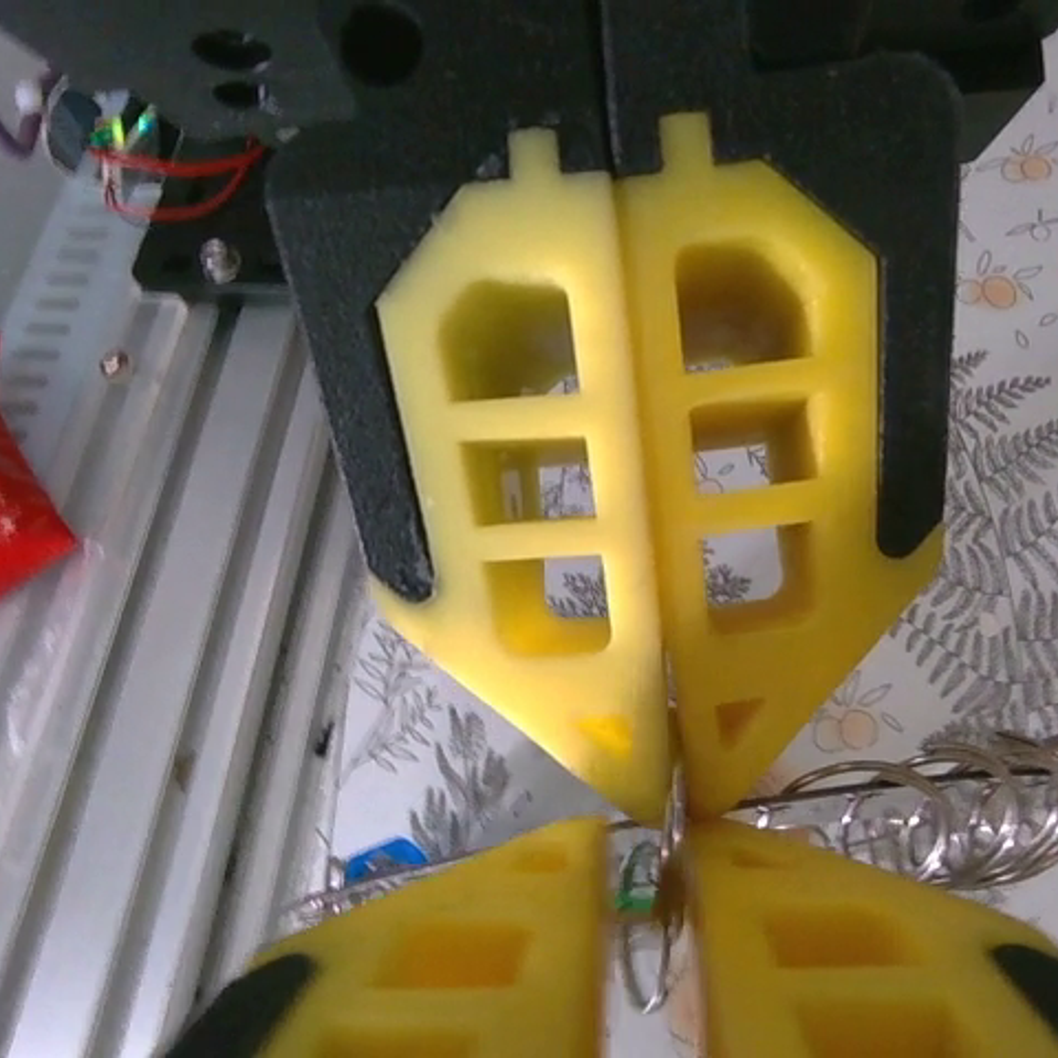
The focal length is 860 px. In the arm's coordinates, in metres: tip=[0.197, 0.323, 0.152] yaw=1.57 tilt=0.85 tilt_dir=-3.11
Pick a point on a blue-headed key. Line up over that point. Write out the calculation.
Blue-headed key: at (384, 856)
Spot straight below the gripper: (649, 856)
Error right in the picture ~ -0.073 m
Error up in the picture ~ 0.008 m
Picture right, in the arm's axes = (cos(yaw), sin(yaw)) = (cos(1.57), sin(1.57)) = (0.001, 1.000)
Picture up, in the arm's axes = (-sin(yaw), cos(yaw)) = (-1.000, 0.001)
Move = error right * picture right + error up * picture up = -0.073 * (0.001, 1.000) + 0.008 * (-1.000, 0.001) = (-0.008, -0.073) m
New position = tip + move = (0.197, 0.323) + (-0.008, -0.073) = (0.189, 0.250) m
Distance to move = sqrt((-0.008)**2 + (-0.073)**2) = 0.073 m
Lined up to begin with (within 0.02 m)? 0.073 >= 0.02, so no
